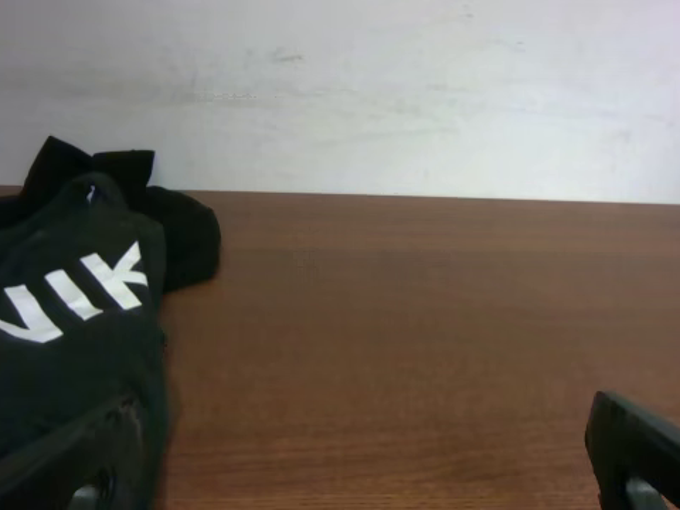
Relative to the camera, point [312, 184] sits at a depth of 0.622 m.
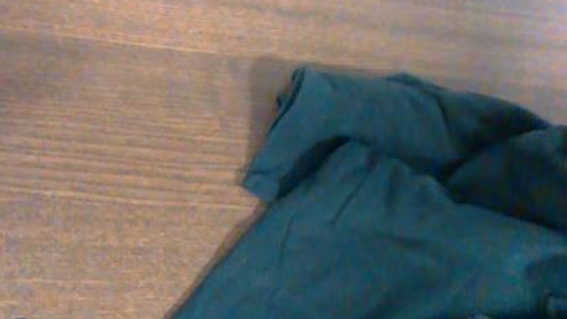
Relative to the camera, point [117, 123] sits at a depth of 0.264 m.
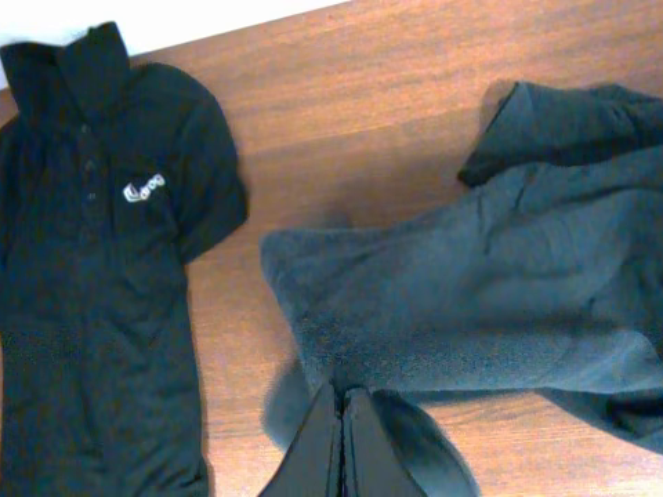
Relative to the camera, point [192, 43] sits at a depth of 0.500 m.
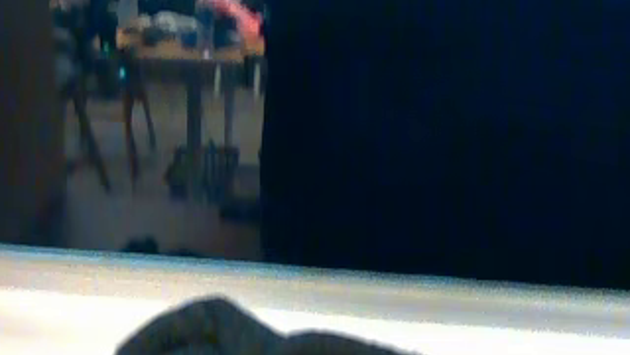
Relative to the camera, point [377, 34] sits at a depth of 0.358 m.
